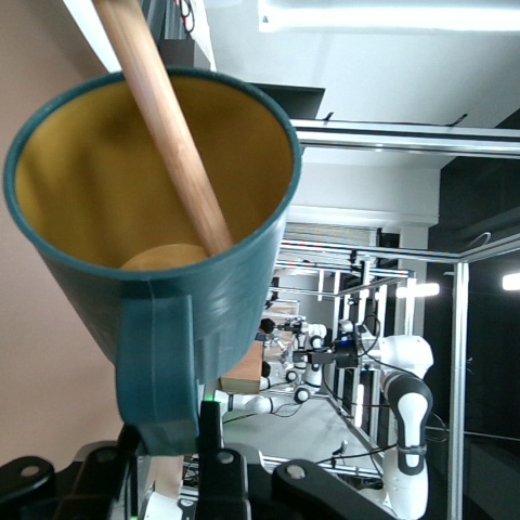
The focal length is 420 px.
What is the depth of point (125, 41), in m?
0.095
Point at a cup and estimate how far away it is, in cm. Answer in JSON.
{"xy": [172, 313], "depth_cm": 9.7}
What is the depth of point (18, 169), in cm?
11.4
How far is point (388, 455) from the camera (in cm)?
110.3
